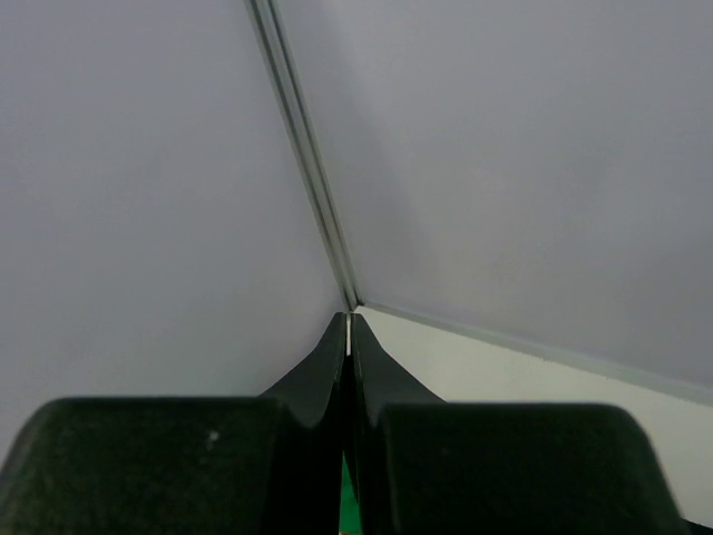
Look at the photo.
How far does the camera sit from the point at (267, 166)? 25.3 inches
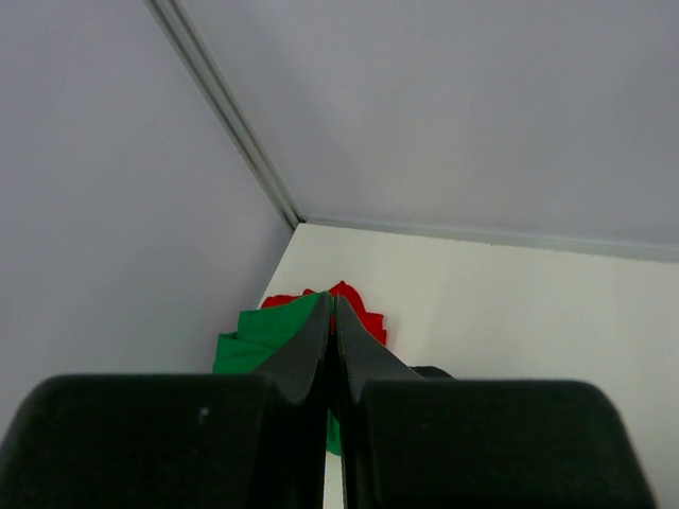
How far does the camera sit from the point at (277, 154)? 28.4 inches
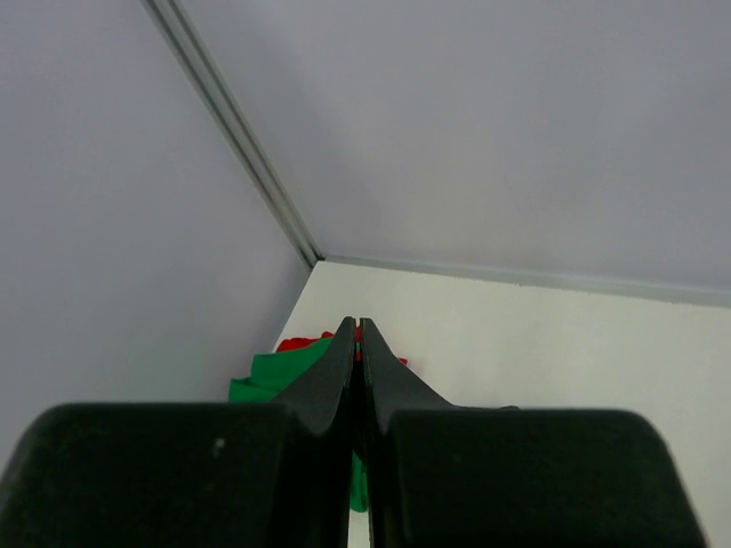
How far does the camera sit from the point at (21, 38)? 16.2 inches
